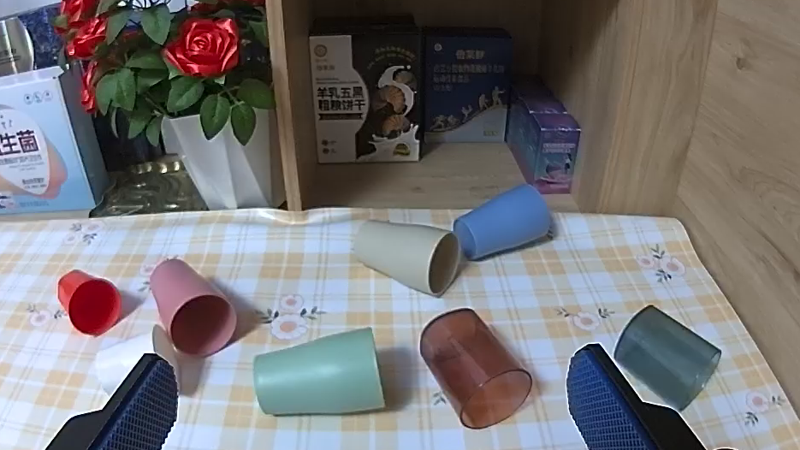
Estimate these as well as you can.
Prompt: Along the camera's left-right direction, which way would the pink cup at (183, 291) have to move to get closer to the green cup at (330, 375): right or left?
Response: Right.

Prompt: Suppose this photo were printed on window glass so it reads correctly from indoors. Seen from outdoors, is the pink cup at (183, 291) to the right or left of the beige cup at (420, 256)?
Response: Right.

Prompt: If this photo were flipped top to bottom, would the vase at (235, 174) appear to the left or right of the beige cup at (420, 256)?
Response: Left.

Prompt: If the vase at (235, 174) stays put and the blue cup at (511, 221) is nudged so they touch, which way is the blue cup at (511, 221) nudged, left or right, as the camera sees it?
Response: Left.

